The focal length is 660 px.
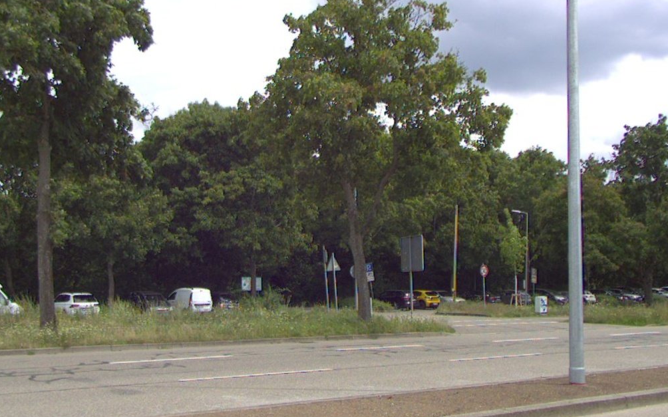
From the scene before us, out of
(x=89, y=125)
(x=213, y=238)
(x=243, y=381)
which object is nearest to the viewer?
(x=243, y=381)

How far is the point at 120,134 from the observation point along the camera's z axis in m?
20.2

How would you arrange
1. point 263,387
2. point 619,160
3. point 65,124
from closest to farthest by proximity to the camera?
point 263,387 → point 65,124 → point 619,160

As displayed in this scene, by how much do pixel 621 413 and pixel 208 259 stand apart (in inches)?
1617

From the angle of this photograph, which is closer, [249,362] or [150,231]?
[249,362]

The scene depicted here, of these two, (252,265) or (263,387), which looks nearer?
(263,387)

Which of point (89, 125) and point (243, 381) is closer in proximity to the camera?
point (243, 381)

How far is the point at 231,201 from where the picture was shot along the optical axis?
45845 mm

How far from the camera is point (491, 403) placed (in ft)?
22.1

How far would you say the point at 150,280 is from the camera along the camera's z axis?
145 ft

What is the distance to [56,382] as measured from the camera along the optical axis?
343 inches

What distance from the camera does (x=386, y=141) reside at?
84.3 feet

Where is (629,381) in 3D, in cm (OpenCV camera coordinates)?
(367, 211, 865)

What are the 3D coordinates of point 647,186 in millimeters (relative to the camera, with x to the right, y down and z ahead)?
(23342, -1423, 53615)

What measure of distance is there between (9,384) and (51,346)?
7.07 meters

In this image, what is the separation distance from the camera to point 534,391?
7691mm

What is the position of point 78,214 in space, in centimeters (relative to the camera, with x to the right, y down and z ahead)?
(-1485, 26, 3662)

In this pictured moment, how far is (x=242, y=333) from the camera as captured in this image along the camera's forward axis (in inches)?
737

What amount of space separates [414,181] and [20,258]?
28.8 metres

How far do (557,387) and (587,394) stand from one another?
15.8 inches

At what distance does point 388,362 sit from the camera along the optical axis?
11.9m

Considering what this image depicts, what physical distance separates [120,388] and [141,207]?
28732 millimetres

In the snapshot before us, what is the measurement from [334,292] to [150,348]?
139ft
